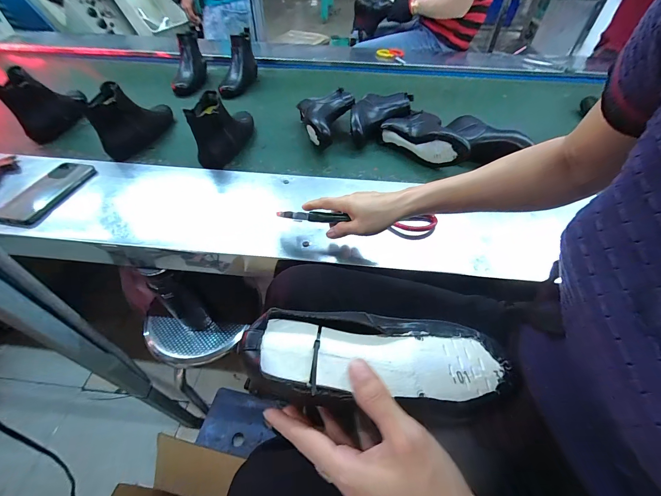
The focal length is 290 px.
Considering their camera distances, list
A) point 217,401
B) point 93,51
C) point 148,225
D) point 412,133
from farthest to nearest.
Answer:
point 93,51 → point 217,401 → point 412,133 → point 148,225

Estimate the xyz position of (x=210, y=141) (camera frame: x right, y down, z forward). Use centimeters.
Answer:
(-26.9, -24.0, 64.1)

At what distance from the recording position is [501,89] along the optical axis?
1.014 meters

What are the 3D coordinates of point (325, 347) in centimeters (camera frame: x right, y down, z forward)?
(-0.4, 8.6, 24.6)

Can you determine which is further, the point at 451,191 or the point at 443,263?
the point at 443,263

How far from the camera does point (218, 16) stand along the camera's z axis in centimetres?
150.9

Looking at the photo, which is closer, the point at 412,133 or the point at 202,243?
the point at 202,243

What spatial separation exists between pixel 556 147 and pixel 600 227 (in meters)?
0.181

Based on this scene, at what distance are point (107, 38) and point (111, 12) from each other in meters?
0.373

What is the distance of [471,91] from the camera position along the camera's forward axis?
1.030 meters

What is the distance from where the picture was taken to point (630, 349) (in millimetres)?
161

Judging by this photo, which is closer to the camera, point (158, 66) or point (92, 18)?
point (158, 66)

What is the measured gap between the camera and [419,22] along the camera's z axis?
125.6 cm

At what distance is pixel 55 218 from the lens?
1.705 feet

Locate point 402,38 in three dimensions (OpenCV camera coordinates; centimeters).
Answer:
(32.1, -93.2, 126.8)

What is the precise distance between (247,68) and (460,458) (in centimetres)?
127.4

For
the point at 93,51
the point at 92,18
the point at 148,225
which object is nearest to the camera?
the point at 148,225

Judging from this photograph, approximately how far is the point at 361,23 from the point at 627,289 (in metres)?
1.572

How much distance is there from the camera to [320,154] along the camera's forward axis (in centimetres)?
73.2

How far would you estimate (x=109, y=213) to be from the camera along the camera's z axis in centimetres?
53.4

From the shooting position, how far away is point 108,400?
3.336ft

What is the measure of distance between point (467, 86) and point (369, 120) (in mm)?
549

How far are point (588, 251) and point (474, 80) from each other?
44.30 inches
